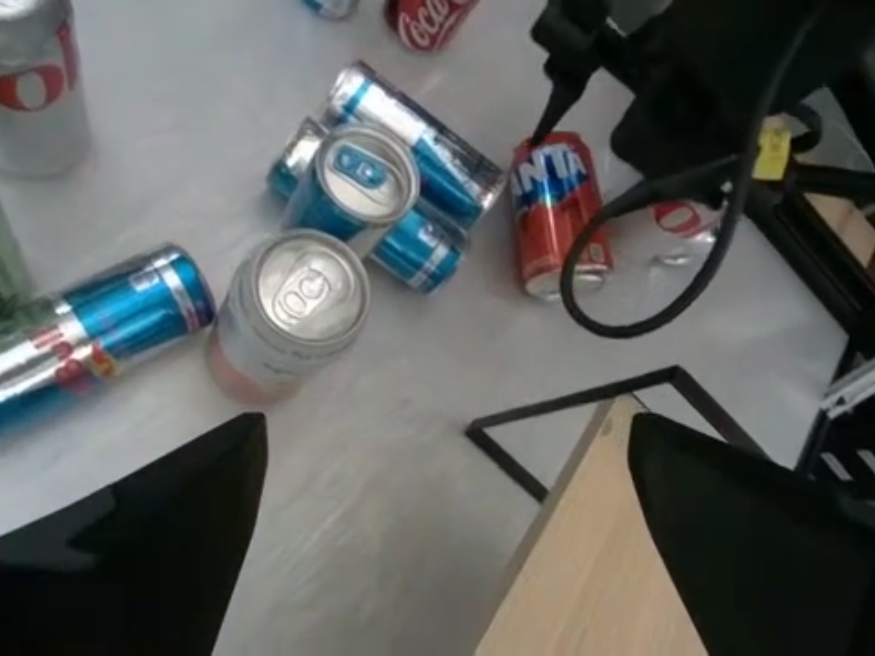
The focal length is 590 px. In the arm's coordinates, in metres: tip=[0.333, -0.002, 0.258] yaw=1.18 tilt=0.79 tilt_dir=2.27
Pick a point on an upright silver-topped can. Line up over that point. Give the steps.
Upright silver-topped can: pixel (294, 312)
Where the gripper would land: (214, 504)
Gap right in the image ≈ 0.007 m
Gap up in the image ≈ 0.074 m
Image right, in the arm's axes = (cos(yaw), sin(yaw)) = (cos(1.18), sin(1.18)) = (0.381, 0.925)
Image up, in the arm's axes = (-sin(yaw), cos(yaw)) = (-0.925, 0.381)
Move = gap right × image right + gap up × image up = 0.007 × (0.381, 0.925) + 0.074 × (-0.925, 0.381) = (-0.066, 0.035) m
Target = tip + move = (0.333, -0.002) + (-0.066, 0.035) = (0.267, 0.033) m
Distance to move = √((-0.066)² + 0.035²) = 0.075 m
Already lined up (within 0.02 m)? 0.075 ≥ 0.02, so no
